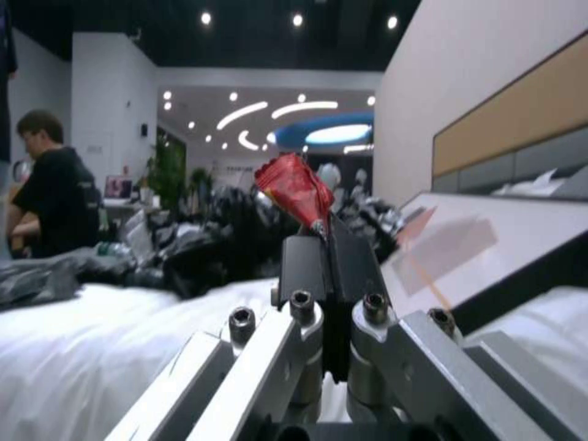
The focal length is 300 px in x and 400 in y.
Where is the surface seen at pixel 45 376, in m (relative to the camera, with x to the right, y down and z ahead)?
(-0.234, 0.110, 0.277)

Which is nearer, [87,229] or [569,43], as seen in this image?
[569,43]

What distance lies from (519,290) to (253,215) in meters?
0.695

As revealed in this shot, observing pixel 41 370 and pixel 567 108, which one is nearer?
pixel 41 370

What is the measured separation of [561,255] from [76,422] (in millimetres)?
540

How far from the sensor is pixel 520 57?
3.966ft

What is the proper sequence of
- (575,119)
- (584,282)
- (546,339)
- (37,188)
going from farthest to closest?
(37,188) → (575,119) → (584,282) → (546,339)

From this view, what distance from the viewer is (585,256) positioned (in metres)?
0.347

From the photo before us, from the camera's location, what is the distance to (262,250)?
939 mm

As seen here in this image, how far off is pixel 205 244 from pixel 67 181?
1.059 meters

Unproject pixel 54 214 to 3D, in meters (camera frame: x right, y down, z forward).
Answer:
(-1.079, -0.022, 1.332)

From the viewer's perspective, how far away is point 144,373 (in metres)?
0.282

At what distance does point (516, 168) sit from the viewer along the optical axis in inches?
47.74

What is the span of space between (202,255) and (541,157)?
122.0cm

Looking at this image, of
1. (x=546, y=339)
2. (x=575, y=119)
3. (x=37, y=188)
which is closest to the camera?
(x=546, y=339)

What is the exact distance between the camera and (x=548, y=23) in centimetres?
107.7

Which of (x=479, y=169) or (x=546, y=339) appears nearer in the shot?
(x=546, y=339)

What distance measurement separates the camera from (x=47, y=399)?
0.892ft

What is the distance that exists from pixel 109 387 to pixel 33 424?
6.7cm

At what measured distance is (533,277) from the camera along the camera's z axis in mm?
367

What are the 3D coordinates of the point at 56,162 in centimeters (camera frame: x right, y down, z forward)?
(-108.2, -20.1, 134.6)

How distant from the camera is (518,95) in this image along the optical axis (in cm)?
121.6

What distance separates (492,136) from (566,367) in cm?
139.7
